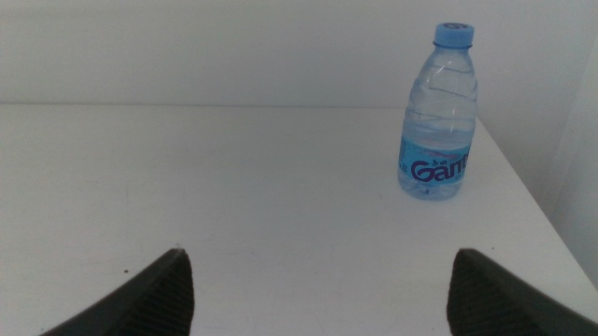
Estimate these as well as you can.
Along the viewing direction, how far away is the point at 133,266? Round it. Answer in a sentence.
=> The point at 133,266 sits about 0.35 m away.
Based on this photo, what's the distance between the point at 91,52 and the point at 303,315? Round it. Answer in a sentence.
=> I'd say 0.50 m.
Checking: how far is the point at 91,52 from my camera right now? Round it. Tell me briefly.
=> Roughly 0.61 m.
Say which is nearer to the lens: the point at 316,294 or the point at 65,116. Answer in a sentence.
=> The point at 316,294 is closer.
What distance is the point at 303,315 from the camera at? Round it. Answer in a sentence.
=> It's about 0.31 m away.
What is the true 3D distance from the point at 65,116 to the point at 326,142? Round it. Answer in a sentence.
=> The distance is about 0.38 m.
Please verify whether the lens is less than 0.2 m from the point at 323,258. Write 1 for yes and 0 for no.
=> 0
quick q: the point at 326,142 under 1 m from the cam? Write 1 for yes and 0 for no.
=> 1
